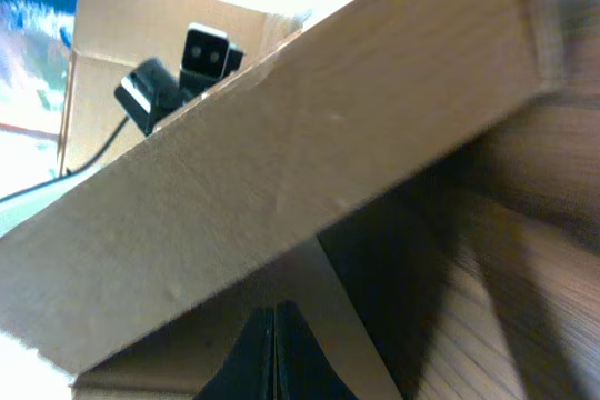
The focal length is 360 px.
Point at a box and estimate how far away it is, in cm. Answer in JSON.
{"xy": [381, 89], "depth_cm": 7.2}
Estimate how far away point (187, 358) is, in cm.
10.6
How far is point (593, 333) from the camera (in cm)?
6.3
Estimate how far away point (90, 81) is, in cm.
95.5
